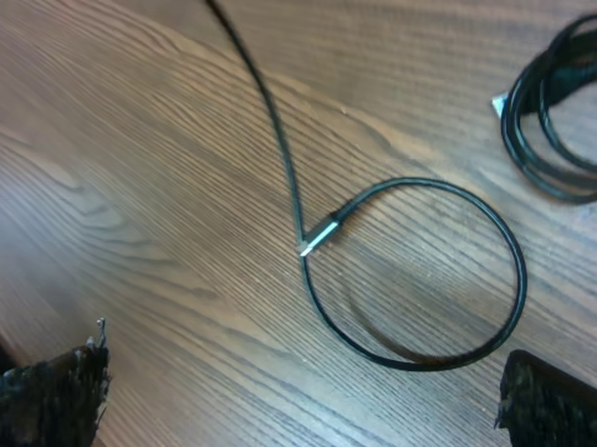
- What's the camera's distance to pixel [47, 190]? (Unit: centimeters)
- ~40.0 centimeters.
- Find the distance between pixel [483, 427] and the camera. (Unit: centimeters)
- ~22.1 centimeters.
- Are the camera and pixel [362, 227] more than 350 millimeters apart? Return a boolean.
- False
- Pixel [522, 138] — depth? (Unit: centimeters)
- ~20.0 centimeters.
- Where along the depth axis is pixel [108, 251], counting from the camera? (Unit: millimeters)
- ~358 millimeters.
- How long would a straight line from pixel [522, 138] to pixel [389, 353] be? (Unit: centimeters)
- ~14.3 centimeters.
